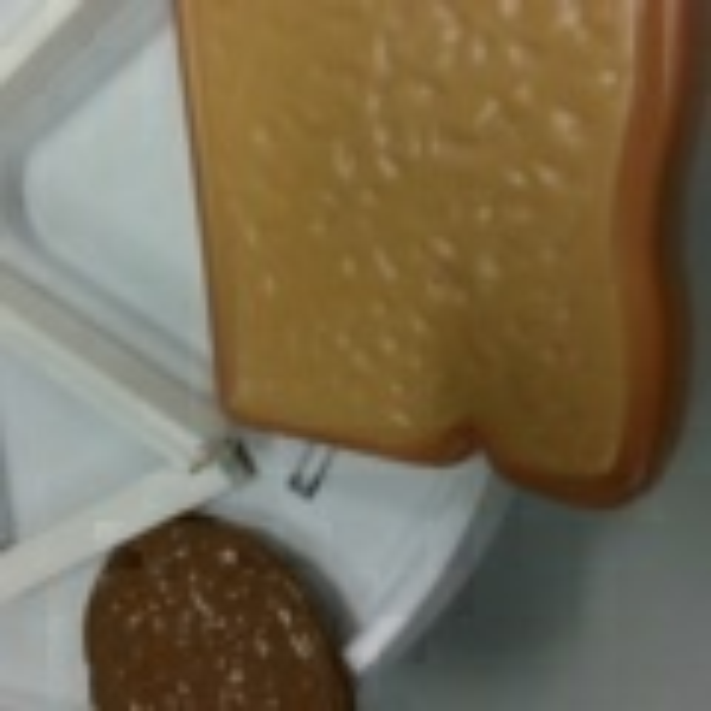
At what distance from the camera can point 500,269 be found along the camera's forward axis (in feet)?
0.413

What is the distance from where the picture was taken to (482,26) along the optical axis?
117 mm

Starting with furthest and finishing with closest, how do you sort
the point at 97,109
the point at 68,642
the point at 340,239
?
the point at 68,642, the point at 97,109, the point at 340,239

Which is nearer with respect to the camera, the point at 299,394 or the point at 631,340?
the point at 631,340

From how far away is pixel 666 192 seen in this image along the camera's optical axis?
11.4cm

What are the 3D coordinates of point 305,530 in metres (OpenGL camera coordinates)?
(-0.016, -0.030, -0.183)

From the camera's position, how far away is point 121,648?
203 millimetres

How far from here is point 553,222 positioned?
0.393 feet

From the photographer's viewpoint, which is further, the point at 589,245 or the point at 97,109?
the point at 97,109

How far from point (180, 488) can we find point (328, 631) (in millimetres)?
41

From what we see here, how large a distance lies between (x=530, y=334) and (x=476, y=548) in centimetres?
5.4

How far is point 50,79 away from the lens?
163mm

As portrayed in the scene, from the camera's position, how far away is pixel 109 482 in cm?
19.9

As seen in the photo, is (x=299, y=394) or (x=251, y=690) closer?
(x=299, y=394)

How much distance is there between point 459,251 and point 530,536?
0.342ft

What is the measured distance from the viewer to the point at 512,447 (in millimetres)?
133

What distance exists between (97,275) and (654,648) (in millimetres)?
146

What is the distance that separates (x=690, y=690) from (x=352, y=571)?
0.082 meters

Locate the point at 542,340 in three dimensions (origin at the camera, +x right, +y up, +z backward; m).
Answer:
(0.022, 0.006, -0.126)

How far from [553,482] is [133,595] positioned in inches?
4.34

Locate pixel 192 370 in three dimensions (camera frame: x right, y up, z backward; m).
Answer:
(-0.037, 0.003, -0.173)

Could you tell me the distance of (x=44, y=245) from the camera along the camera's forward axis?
184 millimetres

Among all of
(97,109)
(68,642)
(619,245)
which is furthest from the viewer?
(68,642)
